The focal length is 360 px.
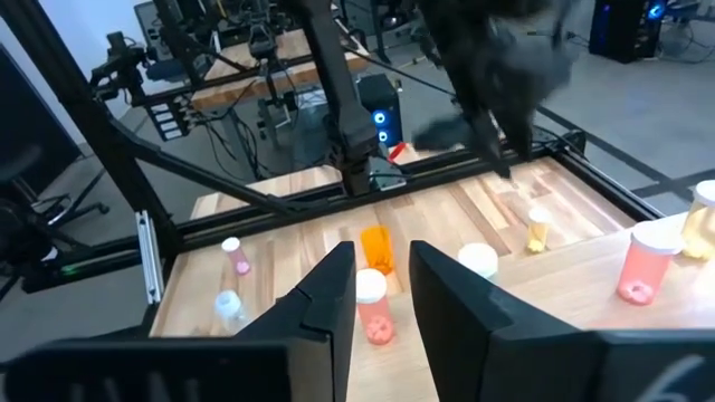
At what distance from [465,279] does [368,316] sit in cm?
19.9

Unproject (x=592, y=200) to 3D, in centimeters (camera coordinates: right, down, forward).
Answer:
(37.6, 0.3, 57.1)

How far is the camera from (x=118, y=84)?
58.79 inches

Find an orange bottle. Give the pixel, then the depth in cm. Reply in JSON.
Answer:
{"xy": [375, 248], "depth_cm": 52.0}

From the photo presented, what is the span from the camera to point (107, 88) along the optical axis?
1439mm

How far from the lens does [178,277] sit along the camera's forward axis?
62.1 centimetres

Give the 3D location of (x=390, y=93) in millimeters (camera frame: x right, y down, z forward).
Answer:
(197, -590, 2044)

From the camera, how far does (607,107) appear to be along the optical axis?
2.474 meters

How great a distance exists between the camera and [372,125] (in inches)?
23.55

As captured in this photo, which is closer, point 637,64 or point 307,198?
point 307,198

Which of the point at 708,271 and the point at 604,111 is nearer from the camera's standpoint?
the point at 708,271

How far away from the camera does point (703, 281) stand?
0.270 metres

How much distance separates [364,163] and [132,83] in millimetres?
1388

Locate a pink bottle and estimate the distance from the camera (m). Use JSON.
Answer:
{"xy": [374, 309], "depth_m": 0.258}

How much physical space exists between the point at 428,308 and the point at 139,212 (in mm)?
648

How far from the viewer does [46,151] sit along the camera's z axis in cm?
313.8

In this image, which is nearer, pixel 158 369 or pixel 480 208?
pixel 158 369

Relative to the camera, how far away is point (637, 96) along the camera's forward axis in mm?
2519
